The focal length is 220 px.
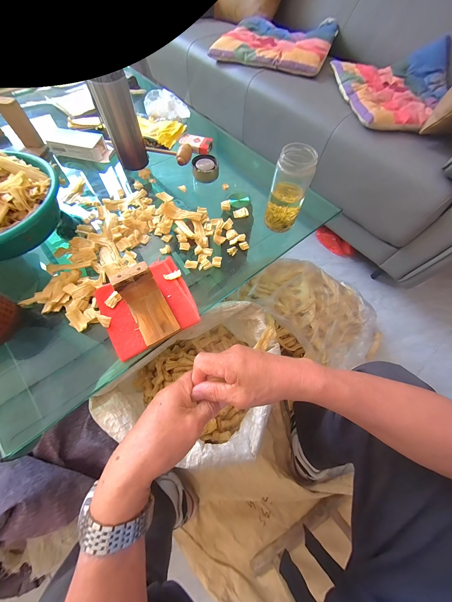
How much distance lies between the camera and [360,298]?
765 mm

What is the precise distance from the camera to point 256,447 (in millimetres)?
354

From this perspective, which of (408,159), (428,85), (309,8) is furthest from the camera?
(309,8)

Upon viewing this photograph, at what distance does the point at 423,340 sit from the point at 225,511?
0.944 m

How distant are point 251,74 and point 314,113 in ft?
1.104

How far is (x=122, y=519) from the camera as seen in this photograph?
7.04 inches

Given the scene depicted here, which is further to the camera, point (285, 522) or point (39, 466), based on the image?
point (285, 522)

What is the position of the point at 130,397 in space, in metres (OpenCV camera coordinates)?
(-0.169, 0.171, 0.383)

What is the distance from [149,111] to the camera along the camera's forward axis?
2.136 ft

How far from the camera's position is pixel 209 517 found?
581 mm

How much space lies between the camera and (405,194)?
0.655 m

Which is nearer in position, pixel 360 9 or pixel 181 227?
pixel 181 227

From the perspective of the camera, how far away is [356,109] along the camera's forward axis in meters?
0.669

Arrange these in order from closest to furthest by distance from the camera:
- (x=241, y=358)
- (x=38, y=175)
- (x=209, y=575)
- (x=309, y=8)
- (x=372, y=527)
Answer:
(x=241, y=358) → (x=372, y=527) → (x=38, y=175) → (x=209, y=575) → (x=309, y=8)

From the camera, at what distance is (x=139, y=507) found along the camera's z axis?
194 millimetres

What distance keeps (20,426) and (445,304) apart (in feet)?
5.287

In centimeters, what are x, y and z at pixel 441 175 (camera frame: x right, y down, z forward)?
(58.1, -33.9, 58.3)

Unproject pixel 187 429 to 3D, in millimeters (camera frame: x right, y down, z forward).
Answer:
(-40, 134, 226)

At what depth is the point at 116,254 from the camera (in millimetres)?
445

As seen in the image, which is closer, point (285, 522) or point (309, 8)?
point (285, 522)

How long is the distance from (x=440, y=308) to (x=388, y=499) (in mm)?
1210

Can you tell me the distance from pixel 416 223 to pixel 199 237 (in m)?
0.699

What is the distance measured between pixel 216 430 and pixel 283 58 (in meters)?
1.216
